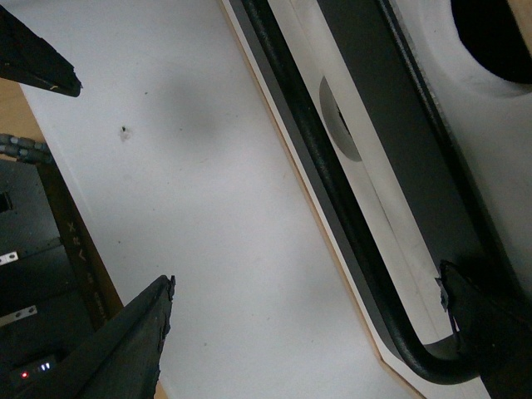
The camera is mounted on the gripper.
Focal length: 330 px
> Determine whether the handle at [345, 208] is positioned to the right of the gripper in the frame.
yes
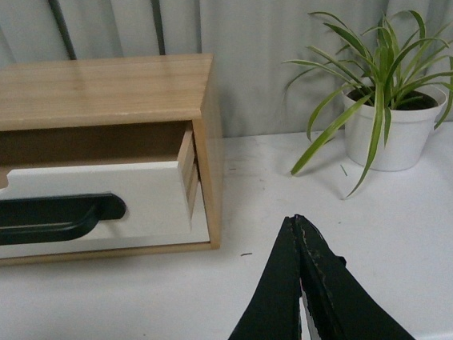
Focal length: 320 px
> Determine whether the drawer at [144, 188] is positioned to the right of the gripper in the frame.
no
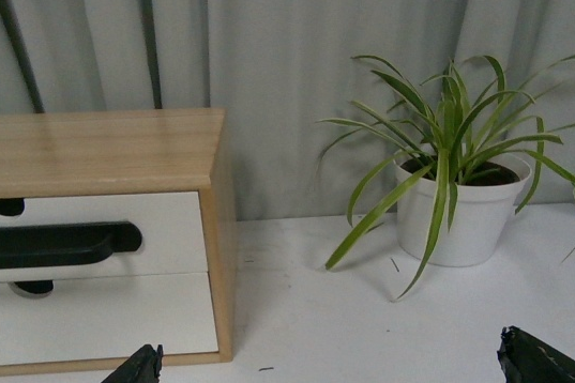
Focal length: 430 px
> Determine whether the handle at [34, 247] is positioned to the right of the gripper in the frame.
no
